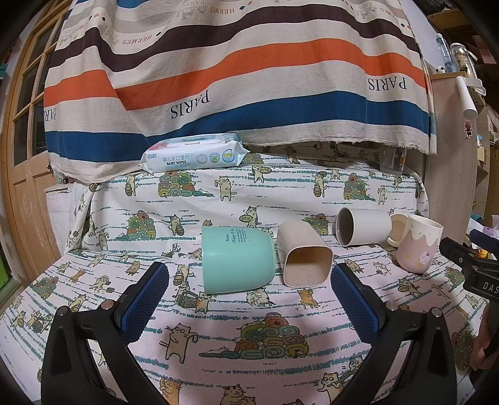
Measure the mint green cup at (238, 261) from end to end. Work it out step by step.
Real size: about 8.2 cm
Endpoints: (237, 226), (240, 291)
Apparent size = sqrt((240 - 237)^2 + (291 - 226)^2) = 65 px
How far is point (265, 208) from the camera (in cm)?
39.2
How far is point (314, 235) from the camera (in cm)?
27.8
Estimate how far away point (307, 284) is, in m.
0.257
